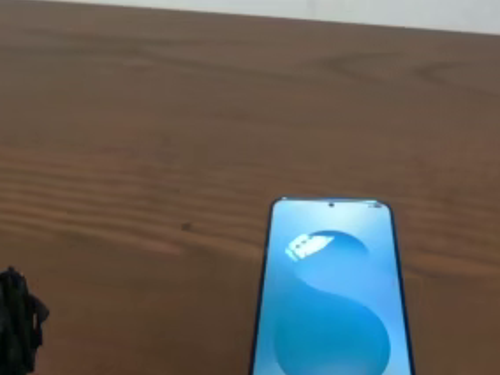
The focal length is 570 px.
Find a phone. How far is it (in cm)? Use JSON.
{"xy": [328, 326], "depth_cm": 27.7}
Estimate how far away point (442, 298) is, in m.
0.304
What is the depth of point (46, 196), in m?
0.364
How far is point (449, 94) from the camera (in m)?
0.490
